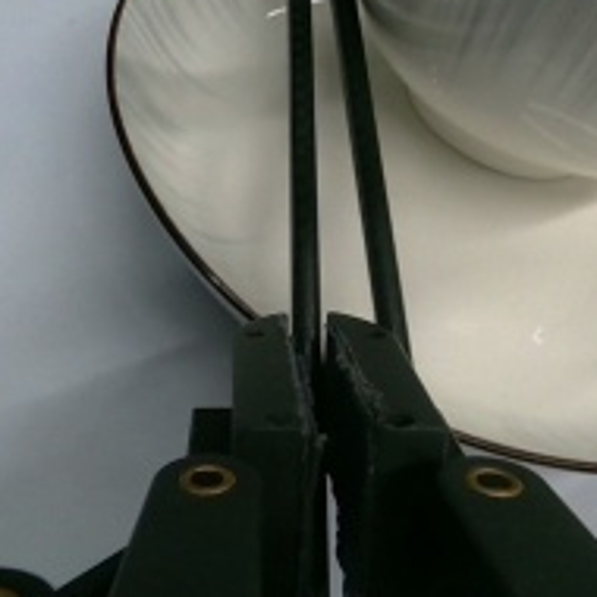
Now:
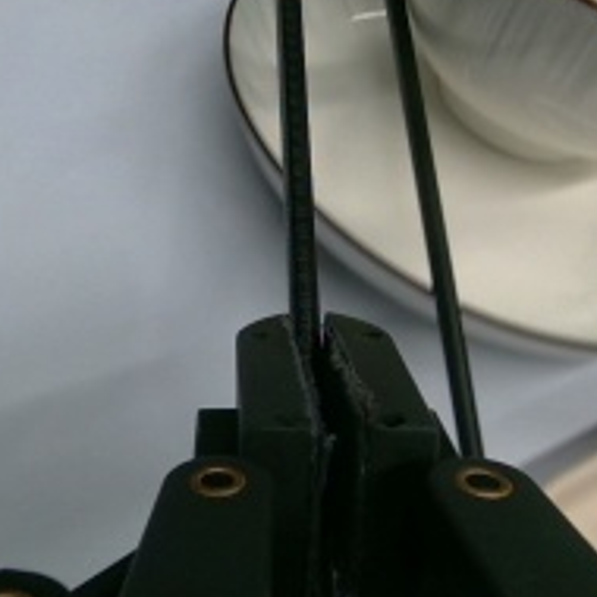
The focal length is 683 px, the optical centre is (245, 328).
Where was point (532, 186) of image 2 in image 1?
[529, 213]
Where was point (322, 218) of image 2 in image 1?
[232, 291]
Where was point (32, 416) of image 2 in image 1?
out of view
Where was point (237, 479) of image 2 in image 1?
on the gripper
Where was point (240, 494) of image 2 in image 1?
on the gripper
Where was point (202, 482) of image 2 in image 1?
on the gripper
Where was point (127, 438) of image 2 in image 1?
out of view
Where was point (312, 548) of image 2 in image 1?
on the gripper
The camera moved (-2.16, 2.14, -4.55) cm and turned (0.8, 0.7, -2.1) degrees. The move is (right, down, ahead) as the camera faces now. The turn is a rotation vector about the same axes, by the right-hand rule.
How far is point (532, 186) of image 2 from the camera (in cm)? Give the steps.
In image 1: (529, 213)
Lens distortion: small
Corrected for the turn = (529, 213) rotated by (-0.8, -0.7, 2.1) degrees = (522, 234)
Shift in y = 234 − 186 = 48 px
Pixels from centre = 234 − 328 = -94 px
Depth = (focal length × move down − pixels from centre × move ahead) ÷ shift = (683 × 2.14 − (-94) × (-4.55)) ÷ 48 = (1461.62 − 427.7) ÷ 48 = 1033.92 ÷ 48 = 21.5 cm
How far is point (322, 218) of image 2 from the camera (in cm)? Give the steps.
In image 1: (232, 291)
Lens distortion: small
Corrected for the turn = (232, 291) rotated by (-0.8, -0.7, 2.1) degrees = (225, 300)
Shift in x = 225 − 322 = -97 px
Pixels from centre = 225 − 245 = -20 px
Depth = (focal length × move right − pixels from centre × move ahead) ÷ shift = (683 × (-2.16) − (-20) × (-4.55)) ÷ (-97) = (-1475.28 − 91) ÷ (-97) = -1566.28 ÷ (-97) = 16.1 cm
